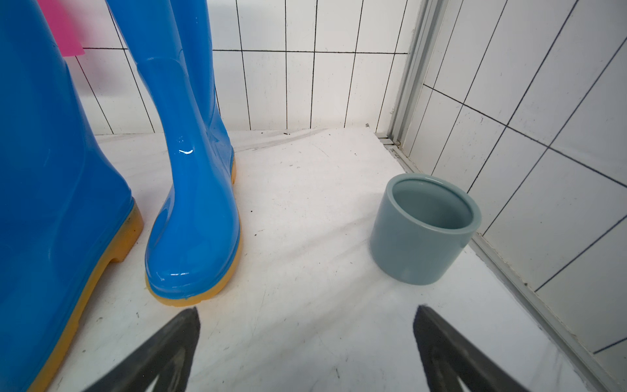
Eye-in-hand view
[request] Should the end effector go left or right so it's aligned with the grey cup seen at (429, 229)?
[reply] Right
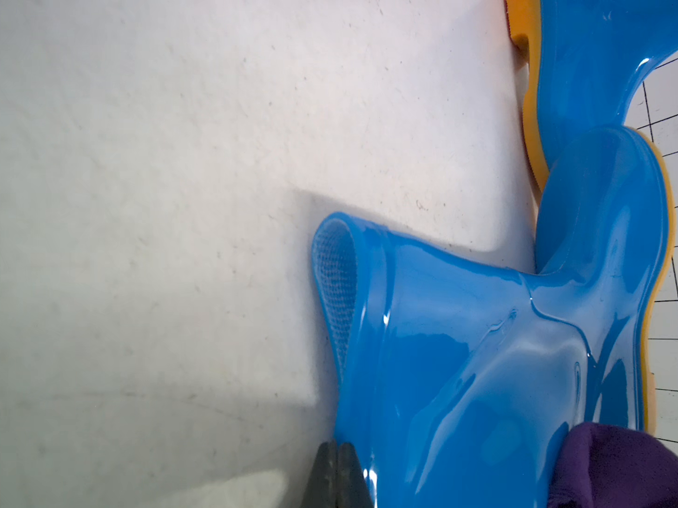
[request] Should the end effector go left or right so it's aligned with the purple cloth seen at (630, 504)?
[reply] Right
